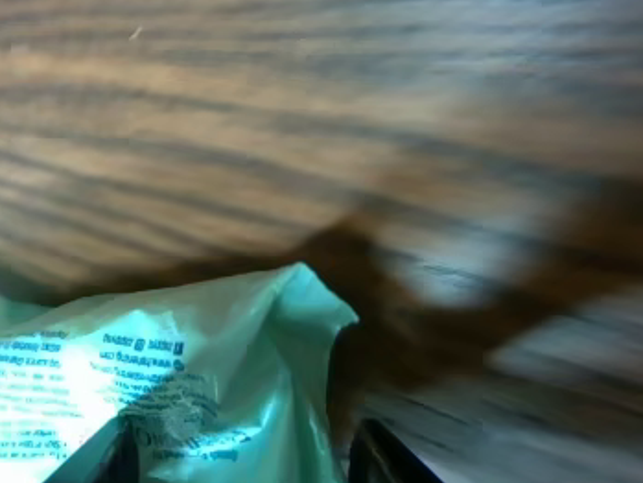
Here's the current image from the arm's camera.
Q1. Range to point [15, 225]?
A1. Somewhere near 5.1 inches.

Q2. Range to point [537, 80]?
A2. Somewhere near 2.7 inches.

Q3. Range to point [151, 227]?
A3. Somewhere near 4.3 inches.

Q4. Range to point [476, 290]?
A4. Somewhere near 3.4 inches.

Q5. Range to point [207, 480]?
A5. Somewhere near 3.6 inches.

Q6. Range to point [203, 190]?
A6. Somewhere near 3.9 inches.

